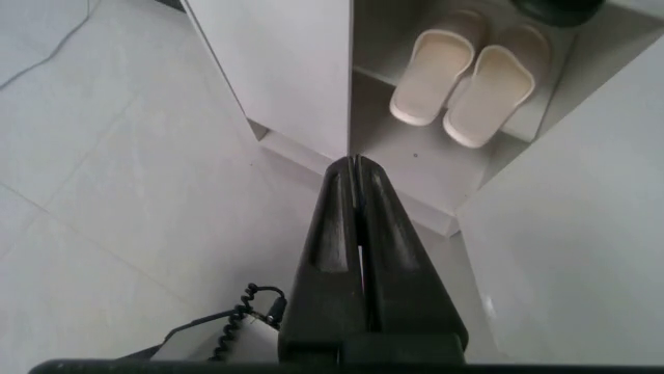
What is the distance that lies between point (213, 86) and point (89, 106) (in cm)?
30.5

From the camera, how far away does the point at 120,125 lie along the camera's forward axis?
0.761 metres

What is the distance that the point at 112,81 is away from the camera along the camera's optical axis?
2.665ft

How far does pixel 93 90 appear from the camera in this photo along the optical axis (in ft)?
2.661

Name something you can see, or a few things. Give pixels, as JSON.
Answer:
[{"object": "floor", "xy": [135, 208]}]

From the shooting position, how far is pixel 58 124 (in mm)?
789

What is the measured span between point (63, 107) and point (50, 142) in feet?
0.318

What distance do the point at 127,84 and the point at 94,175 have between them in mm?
233

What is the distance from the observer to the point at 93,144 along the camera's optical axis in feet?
2.457

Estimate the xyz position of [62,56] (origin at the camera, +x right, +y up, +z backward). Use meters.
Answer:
(-0.690, 0.331, -0.865)

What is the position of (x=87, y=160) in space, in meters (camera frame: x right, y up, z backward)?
(-0.532, 0.054, -0.737)

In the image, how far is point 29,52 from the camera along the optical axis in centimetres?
88.5

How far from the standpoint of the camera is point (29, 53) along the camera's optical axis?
88.4 centimetres

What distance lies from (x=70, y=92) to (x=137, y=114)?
8.47 inches

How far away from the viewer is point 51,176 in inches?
29.20
